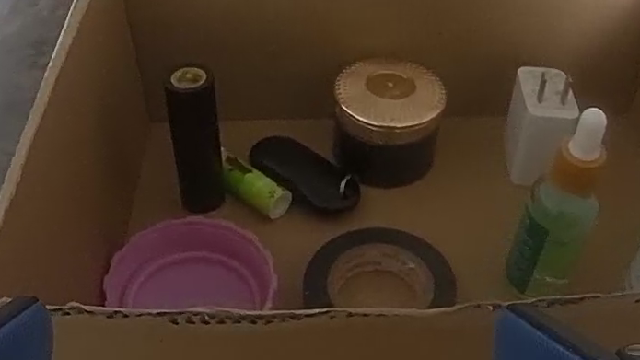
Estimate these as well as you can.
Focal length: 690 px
Using the gold-lidded dark jar as the anchor, say whether the white plug is right or left of it in the image.
a: right
b: left
-> a
To put the white plug where the purple lid is, should it go right or left in the photo?
a: right
b: left
-> b
Is the gold-lidded dark jar broader than 0.086 metres?
a: No
b: Yes
-> a
